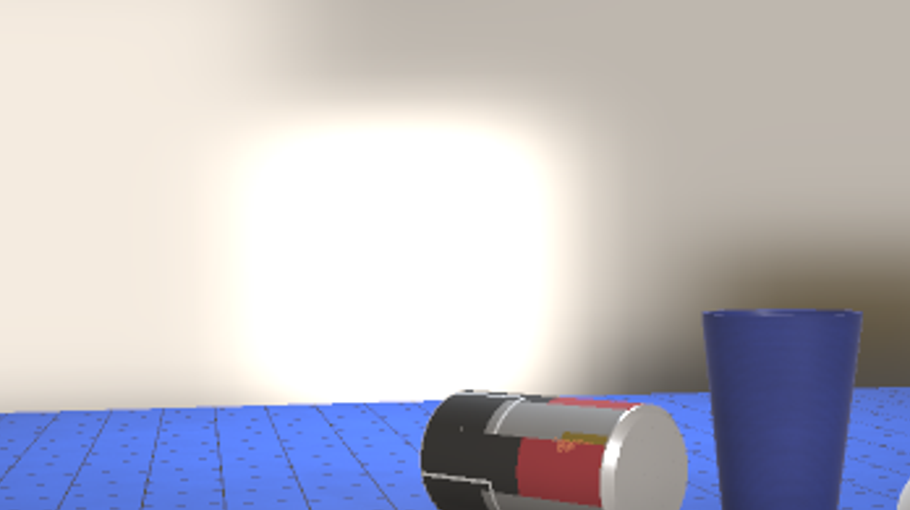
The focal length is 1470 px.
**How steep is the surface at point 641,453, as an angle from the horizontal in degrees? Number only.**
90

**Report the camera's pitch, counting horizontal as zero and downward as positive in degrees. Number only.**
0

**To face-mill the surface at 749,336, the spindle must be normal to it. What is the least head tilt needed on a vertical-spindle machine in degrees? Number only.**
84

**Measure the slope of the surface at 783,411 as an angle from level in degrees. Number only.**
84

